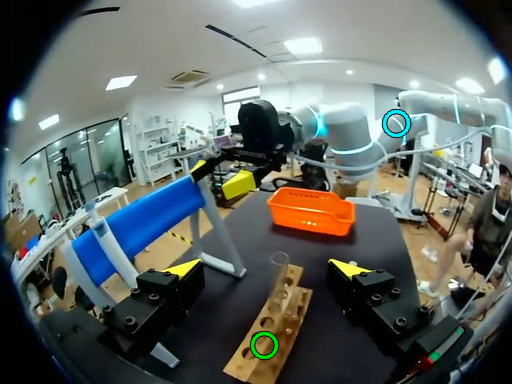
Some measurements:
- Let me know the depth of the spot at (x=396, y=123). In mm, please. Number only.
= 322
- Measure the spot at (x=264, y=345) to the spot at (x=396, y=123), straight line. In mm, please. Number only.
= 566
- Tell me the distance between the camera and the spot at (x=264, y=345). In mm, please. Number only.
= 175
